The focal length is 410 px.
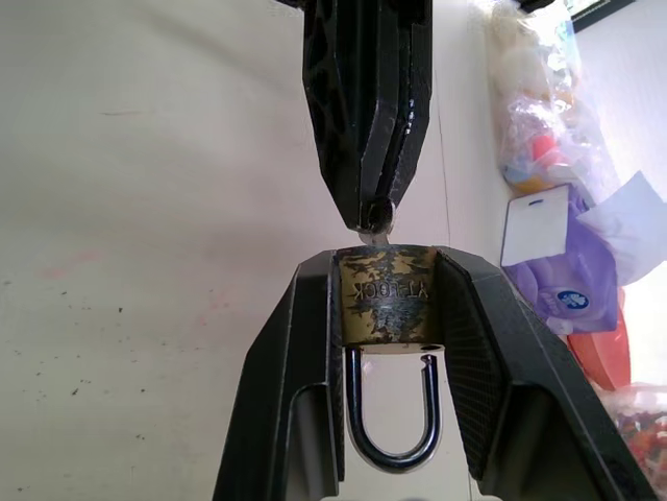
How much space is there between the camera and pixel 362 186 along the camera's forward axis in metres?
0.101

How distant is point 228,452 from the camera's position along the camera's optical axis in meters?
0.054

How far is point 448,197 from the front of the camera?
1.173ft

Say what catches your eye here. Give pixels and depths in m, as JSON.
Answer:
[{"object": "brass padlock", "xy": [387, 299], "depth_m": 0.088}]

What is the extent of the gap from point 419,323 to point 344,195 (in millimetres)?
37

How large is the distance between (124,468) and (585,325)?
371 millimetres

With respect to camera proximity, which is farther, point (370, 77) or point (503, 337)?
point (370, 77)

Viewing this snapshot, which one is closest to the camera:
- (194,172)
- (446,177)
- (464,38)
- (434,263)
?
(434,263)

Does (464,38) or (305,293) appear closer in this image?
(305,293)

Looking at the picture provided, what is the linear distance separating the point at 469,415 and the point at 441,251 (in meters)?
0.036

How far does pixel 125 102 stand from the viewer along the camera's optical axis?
0.168 metres

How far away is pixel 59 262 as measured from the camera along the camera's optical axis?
137 mm

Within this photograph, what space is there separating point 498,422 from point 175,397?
0.127m

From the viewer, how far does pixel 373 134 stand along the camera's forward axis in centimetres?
9.7

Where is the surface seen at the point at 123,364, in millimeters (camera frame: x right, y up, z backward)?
(-72, -40, -143)

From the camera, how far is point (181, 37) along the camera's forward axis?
0.197 meters

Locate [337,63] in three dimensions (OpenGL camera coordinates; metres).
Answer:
(0.002, 0.044, -0.098)

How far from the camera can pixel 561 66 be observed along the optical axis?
0.455m
